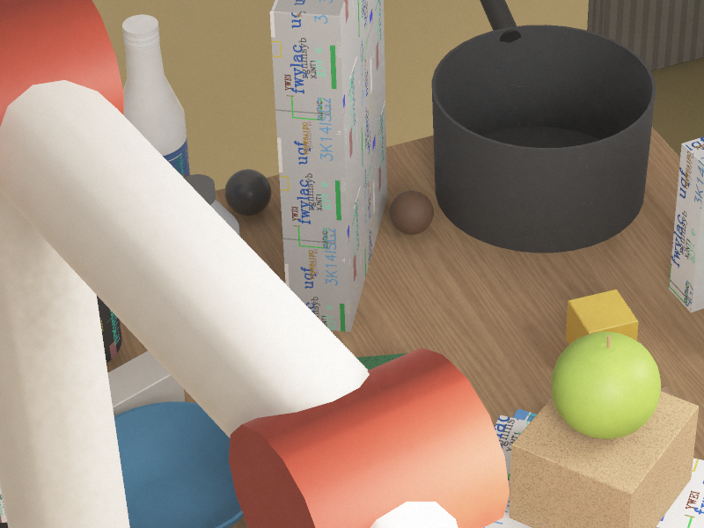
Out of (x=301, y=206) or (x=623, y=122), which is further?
(x=623, y=122)

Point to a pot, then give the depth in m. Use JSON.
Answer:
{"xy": [541, 110], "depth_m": 2.005}

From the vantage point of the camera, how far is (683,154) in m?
1.732

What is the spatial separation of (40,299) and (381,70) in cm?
76.2

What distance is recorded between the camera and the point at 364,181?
179.3 centimetres

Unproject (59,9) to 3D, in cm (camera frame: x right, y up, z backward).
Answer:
(-14.6, 12.7, -104.8)

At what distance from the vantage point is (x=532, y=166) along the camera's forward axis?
5.937 feet

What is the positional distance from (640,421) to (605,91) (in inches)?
22.67

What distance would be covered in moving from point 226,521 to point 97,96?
0.622 meters

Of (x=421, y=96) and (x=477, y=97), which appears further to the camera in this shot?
(x=421, y=96)

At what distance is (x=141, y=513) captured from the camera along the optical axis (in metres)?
1.625

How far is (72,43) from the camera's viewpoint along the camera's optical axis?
41.11 inches

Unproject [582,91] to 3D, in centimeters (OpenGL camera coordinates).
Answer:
(21.7, 16.3, -197.9)

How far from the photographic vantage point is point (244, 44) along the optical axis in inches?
137.51

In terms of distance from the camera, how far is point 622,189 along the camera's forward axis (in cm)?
185.8

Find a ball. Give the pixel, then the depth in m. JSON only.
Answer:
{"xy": [247, 192], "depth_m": 1.895}

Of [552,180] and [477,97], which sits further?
[477,97]

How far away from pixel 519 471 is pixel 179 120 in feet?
1.601

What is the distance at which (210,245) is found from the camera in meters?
1.014
